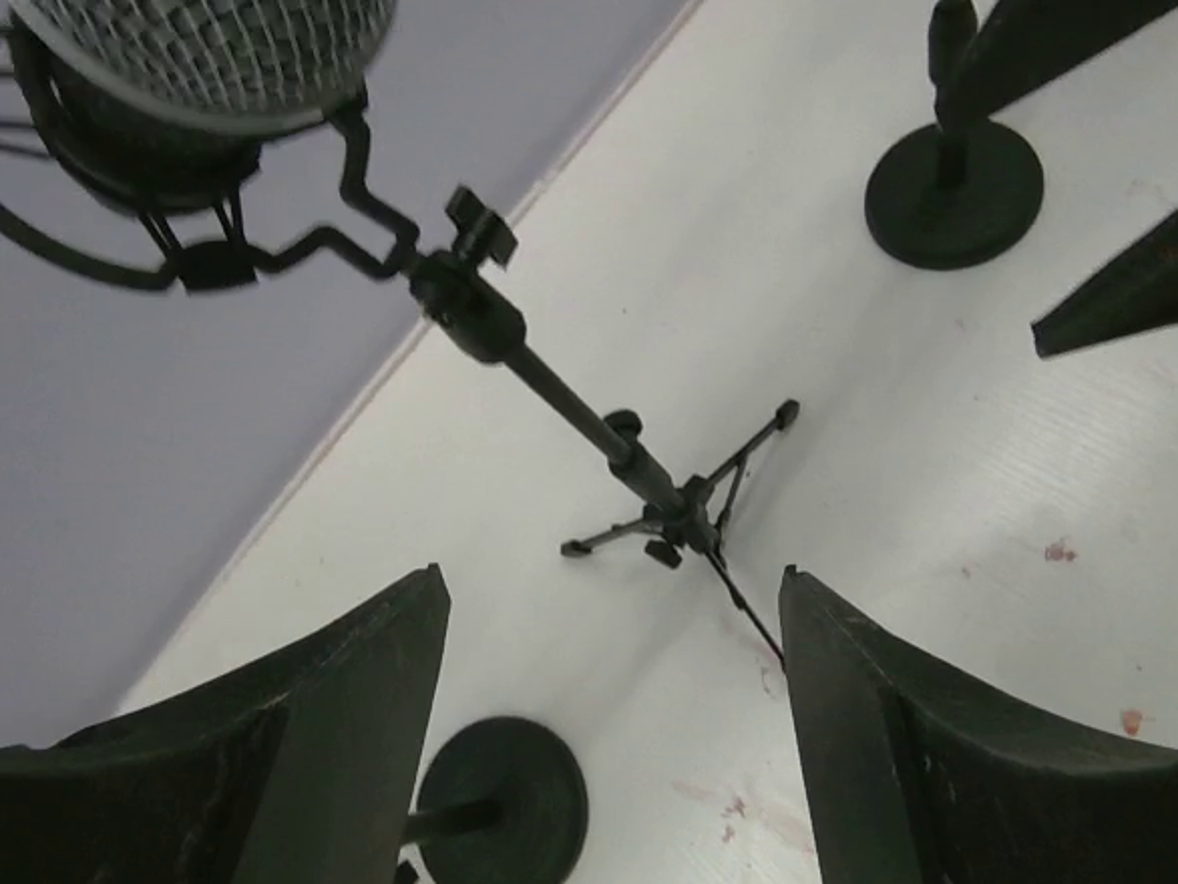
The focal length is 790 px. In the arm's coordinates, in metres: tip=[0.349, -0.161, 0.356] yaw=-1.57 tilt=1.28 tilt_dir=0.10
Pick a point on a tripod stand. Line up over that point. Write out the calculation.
Tripod stand: pixel (483, 322)
Going straight down, the gripper lands at: (841, 736)
Offset right in the picture ≈ -0.057 m
Offset up in the picture ≈ 0.096 m
Picture right, in the arm's axes = (cos(yaw), sin(yaw)) = (cos(-1.57), sin(-1.57)) = (0.001, -1.000)
Picture up, in the arm's axes = (-sin(yaw), cos(yaw)) = (1.000, 0.001)
Move = offset right × picture right + offset up × picture up = -0.057 × (0.001, -1.000) + 0.096 × (1.000, 0.001) = (0.096, 0.057) m
Target = tip + move = (0.349, -0.161) + (0.096, 0.057) = (0.445, -0.104) m
Distance to move = √(0.096² + 0.057²) = 0.112 m
Lined up before moving (within 0.02 m)? 0.112 ≥ 0.02, so no
